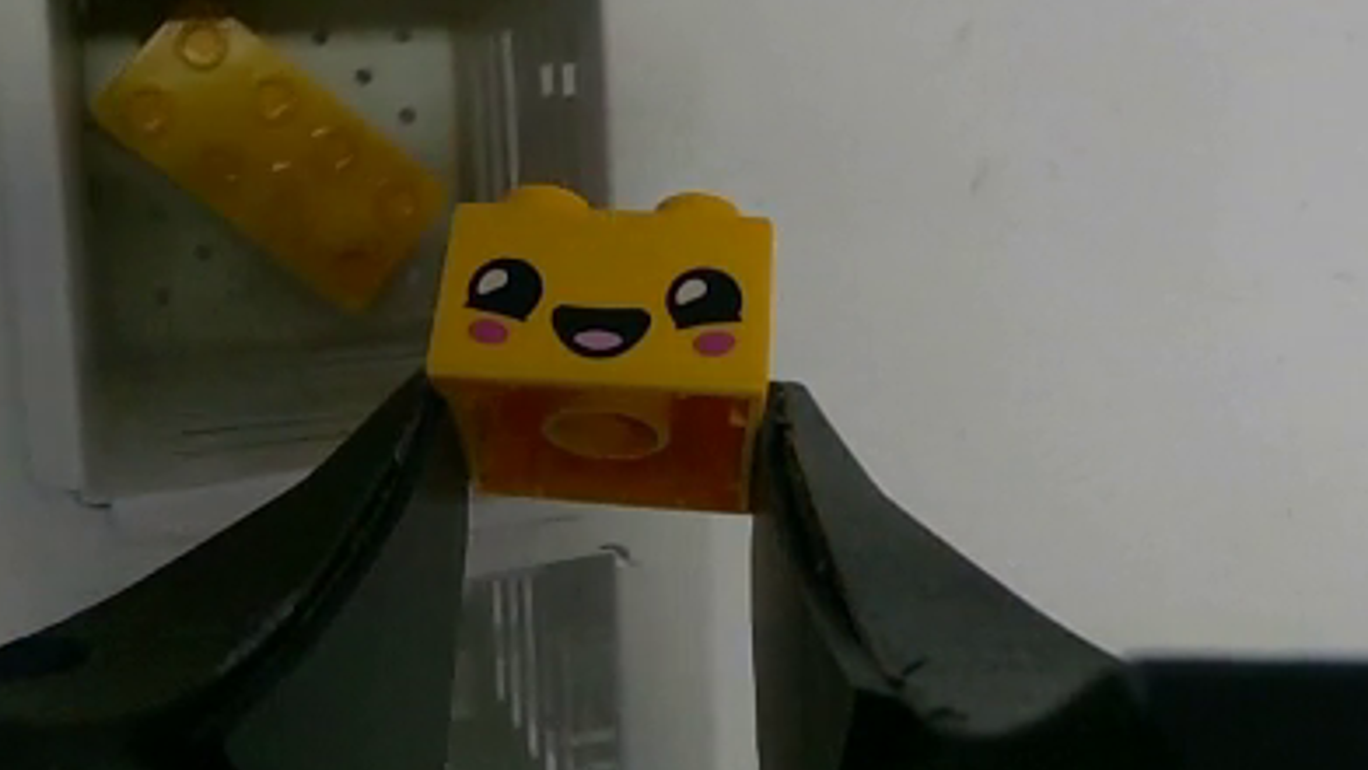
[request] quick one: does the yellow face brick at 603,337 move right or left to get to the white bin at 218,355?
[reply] left
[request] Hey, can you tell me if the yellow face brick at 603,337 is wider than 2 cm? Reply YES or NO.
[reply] YES
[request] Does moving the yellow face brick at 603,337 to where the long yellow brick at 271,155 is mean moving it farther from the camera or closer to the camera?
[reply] farther
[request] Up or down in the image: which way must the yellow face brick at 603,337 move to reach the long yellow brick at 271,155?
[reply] up
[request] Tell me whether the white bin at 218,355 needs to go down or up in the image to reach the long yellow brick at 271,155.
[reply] up
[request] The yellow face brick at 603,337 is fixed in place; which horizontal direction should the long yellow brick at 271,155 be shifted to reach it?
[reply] right
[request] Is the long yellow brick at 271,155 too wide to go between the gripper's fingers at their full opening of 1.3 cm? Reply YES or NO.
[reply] YES
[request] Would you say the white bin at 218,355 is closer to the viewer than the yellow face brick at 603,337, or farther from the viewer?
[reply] farther
